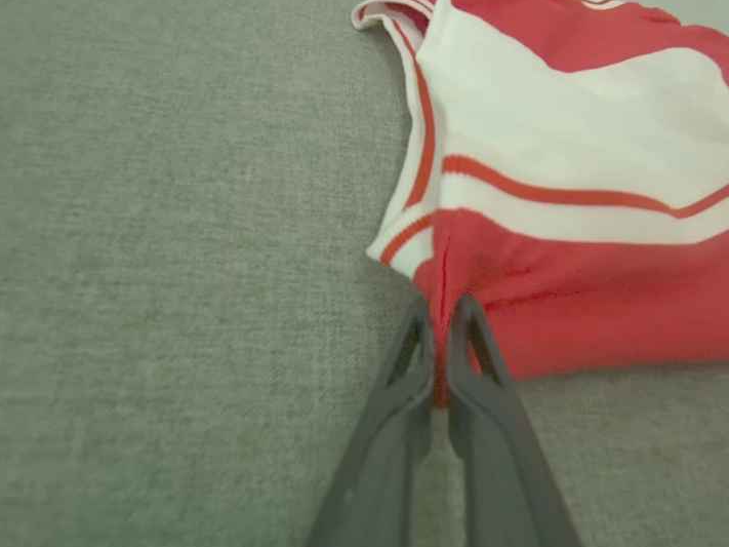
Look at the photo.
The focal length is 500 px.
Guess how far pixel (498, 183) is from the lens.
Approximately 5.3 inches.
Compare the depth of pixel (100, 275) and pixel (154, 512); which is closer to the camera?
Pixel (154, 512).
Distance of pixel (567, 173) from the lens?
5.7 inches, roughly.
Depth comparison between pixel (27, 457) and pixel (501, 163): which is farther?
That's pixel (501, 163).
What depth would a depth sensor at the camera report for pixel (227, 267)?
Close to 5.0 inches.
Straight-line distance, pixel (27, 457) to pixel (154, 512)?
roughly 1.0 inches
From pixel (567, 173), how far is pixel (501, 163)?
roughly 0.9 inches
